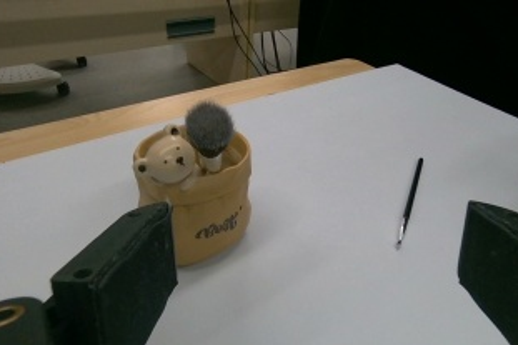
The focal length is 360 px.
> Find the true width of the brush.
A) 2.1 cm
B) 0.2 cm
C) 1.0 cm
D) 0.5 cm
A
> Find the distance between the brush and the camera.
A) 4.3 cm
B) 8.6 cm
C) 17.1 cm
C
